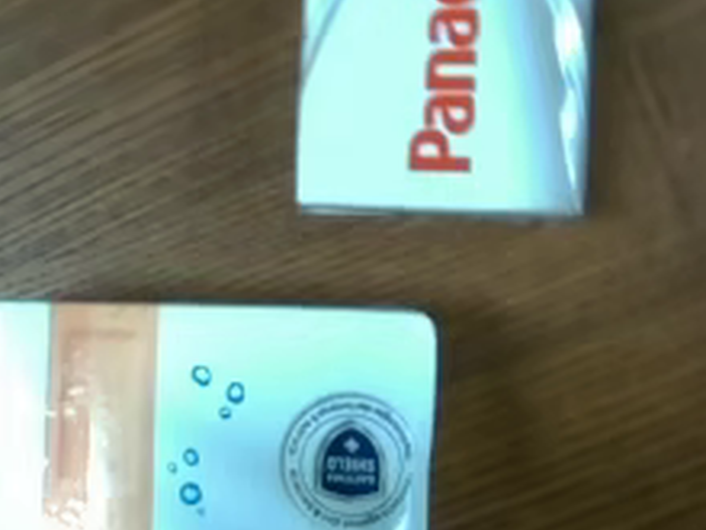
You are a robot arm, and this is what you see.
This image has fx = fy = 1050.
The point at x=502, y=130 has a depth from the camera of 18.7 centimetres.
Comparing how far the point at x=213, y=425 and the point at x=547, y=480 are from the camera, the farther is the point at x=547, y=480.
The distance from the camera to the point at x=688, y=130 exceeds that to the point at x=200, y=319 by 3.9 centimetres.
Depth comparison of the point at x=264, y=489 and the point at x=181, y=43: the farther is the point at x=181, y=43.
